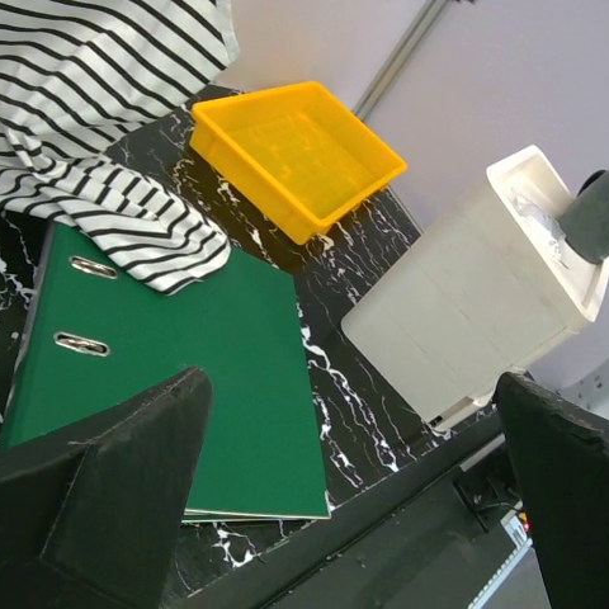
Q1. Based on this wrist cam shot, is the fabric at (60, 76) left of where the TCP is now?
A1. Yes.

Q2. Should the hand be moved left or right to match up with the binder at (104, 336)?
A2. Looks like left.

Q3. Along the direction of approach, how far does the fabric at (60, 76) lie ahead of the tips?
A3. Still 326 millimeters.

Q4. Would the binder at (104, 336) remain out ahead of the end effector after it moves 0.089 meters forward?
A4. Yes.

